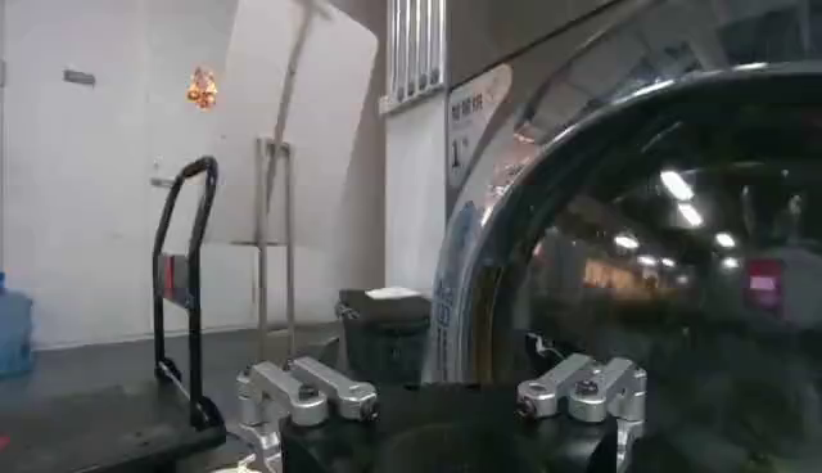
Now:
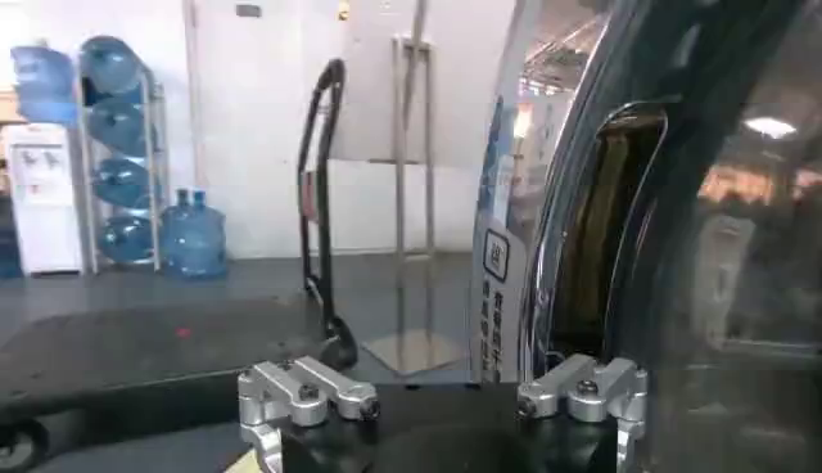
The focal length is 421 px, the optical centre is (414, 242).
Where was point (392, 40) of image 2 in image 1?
[256, 139]
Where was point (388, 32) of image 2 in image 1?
[252, 132]
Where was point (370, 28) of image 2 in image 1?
[235, 127]
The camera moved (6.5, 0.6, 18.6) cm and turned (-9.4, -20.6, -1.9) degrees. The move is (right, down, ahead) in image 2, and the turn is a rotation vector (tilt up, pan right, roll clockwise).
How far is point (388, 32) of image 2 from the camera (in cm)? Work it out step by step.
Match in image 1: (252, 132)
Lens distortion: small
Without the rotation = (252, 132) rotated by (9.4, 20.6, 1.9) degrees = (411, 61)
Shift in y = 61 - 32 = 29 px
Pixels from centre = 61 - 242 = -181 px
Depth = (focal length * move down - pixels from centre * move ahead) / shift = (421 * 0.6 - (-181) * 18.6) / 29 = (252.6 - (-3366.6)) / 29 = 3619.2 / 29 = 124.8 cm
